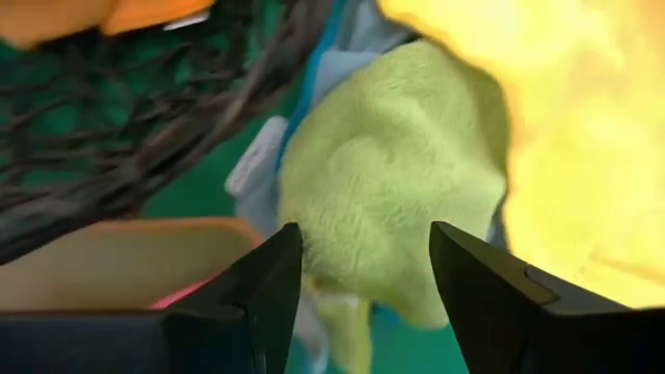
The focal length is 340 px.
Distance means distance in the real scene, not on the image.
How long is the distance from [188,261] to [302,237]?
99 millimetres

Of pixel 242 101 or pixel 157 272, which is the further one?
pixel 157 272

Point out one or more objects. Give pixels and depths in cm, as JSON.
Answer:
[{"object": "big yellow towel", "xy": [561, 136], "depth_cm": 18.5}, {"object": "pale green towel", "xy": [384, 177], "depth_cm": 13.0}]

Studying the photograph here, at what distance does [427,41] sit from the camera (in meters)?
0.165

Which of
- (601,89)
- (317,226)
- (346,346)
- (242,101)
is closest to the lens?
(242,101)

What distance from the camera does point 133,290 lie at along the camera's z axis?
18.1cm

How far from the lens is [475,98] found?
0.159 meters

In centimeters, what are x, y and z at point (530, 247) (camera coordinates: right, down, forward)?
(11.3, 3.5, 18.9)

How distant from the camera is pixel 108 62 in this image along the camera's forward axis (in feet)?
0.579

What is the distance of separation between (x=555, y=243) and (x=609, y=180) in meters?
0.050

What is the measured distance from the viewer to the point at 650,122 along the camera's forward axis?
0.647 ft

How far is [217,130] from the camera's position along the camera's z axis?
8.1 cm

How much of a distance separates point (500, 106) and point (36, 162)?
0.232m

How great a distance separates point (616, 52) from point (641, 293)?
0.469 ft

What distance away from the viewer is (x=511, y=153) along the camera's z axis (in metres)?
0.160

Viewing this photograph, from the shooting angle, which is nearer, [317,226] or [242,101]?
[242,101]

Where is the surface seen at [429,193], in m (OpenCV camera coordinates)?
(0.039, 0.003, 0.133)

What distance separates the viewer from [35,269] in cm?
17.4
